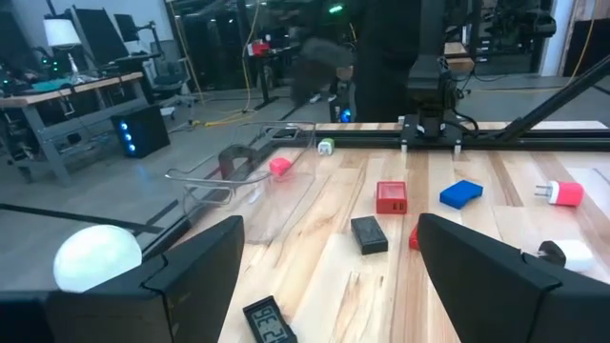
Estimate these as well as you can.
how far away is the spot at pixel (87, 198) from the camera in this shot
~266.8 cm
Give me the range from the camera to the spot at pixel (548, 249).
~34.2 cm
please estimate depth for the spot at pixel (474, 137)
~65.9 cm
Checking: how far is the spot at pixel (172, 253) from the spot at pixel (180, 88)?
~525.3 cm
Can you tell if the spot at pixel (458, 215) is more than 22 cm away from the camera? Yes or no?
yes
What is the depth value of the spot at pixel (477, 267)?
~7.6 cm
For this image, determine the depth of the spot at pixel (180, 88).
~476.7 cm
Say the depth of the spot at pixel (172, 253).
~7.3 cm
